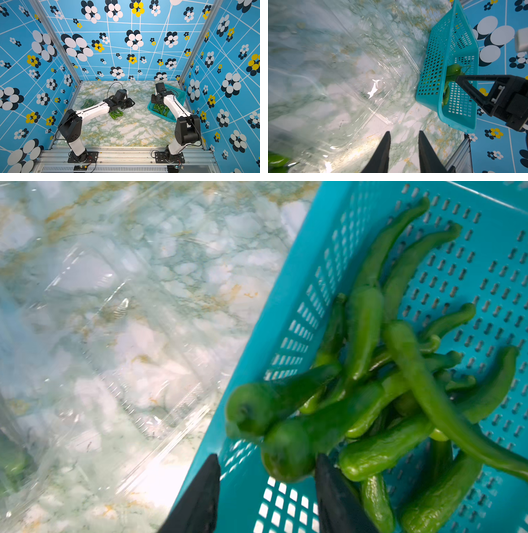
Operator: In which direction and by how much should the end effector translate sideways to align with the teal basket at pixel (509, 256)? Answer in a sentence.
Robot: Measured left/right from the fingertips, the teal basket at pixel (509, 256) sits 20.1 centimetres to the right.
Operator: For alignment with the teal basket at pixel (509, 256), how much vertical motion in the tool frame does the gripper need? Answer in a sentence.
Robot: In the wrist camera image, the vertical offset of the teal basket at pixel (509, 256) from the gripper's pointing line is 5.7 centimetres up.
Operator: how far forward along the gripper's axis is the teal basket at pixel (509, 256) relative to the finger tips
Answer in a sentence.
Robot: Measured along the approach axis, the fingertips are short of the teal basket at pixel (509, 256) by 13.4 centimetres.
